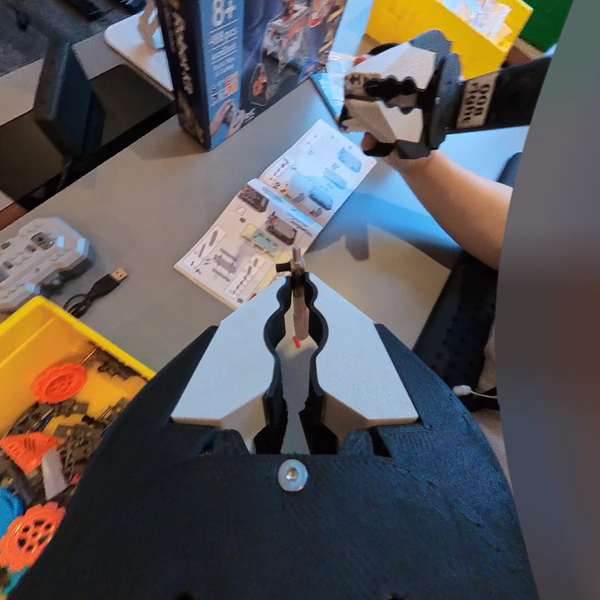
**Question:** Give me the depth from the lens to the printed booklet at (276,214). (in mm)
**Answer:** The depth is 354 millimetres.

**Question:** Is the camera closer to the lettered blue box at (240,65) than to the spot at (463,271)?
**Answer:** Yes

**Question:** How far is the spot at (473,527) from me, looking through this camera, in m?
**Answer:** Looks like 0.043 metres.

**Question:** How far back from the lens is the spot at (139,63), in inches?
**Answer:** Depth: 15.3 inches.

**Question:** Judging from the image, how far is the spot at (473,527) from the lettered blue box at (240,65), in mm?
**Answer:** approx 437 millimetres

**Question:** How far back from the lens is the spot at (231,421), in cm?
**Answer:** About 6.4 centimetres.

